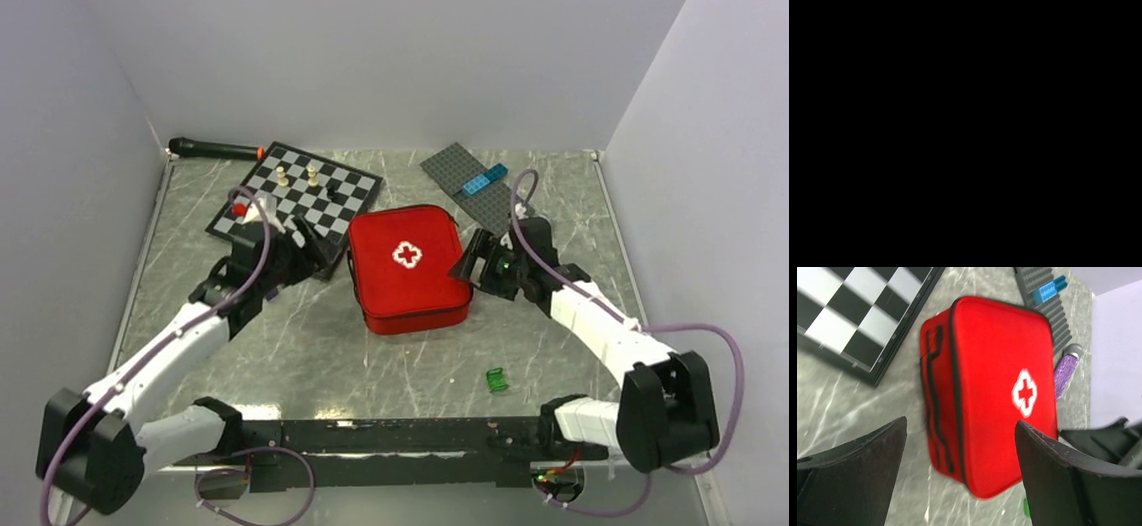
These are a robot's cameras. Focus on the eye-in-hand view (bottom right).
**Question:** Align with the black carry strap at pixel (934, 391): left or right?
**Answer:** Left.

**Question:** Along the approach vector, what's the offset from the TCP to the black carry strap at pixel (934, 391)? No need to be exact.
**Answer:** 0.10 m.

